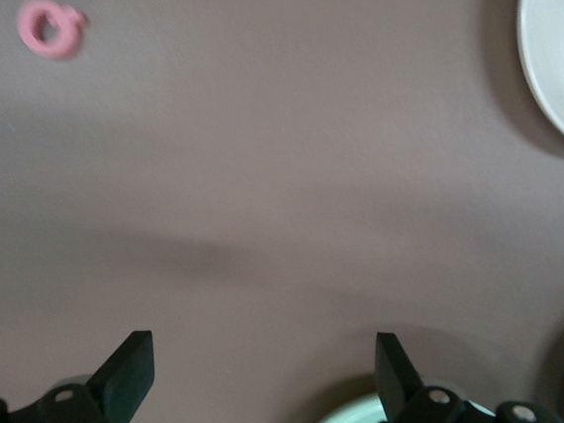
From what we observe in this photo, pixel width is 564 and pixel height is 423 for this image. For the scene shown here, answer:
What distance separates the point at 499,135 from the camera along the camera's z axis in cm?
26.4

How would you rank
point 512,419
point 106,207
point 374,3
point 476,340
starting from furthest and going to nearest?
1. point 476,340
2. point 106,207
3. point 374,3
4. point 512,419

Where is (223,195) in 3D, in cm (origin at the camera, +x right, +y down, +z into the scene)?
(-4.1, -1.1, 27.0)

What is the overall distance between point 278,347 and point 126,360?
0.181 meters

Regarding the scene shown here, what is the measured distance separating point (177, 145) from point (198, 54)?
0.200 ft

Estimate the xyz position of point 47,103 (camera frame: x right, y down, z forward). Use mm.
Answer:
(-157, -72, 256)

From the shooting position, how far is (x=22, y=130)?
0.852 feet

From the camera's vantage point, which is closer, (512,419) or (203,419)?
(512,419)

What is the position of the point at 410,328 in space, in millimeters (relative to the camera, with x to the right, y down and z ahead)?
(98, 89, 292)

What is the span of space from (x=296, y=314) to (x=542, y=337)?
0.638 ft

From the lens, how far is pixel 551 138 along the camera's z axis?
265 mm

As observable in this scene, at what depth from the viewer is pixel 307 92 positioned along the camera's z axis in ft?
0.844

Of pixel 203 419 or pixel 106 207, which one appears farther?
pixel 203 419

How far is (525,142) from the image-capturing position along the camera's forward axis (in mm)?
265

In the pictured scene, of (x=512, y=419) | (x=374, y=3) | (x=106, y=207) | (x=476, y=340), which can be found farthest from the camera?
(x=476, y=340)

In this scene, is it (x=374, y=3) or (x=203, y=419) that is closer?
(x=374, y=3)

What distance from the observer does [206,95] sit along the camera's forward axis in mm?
257

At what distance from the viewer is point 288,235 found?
0.906ft

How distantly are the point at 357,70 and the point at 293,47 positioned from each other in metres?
0.046

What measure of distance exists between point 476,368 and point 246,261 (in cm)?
20.1

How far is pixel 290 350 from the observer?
29.4 centimetres

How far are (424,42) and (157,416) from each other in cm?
34.0

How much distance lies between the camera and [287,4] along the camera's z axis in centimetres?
24.6
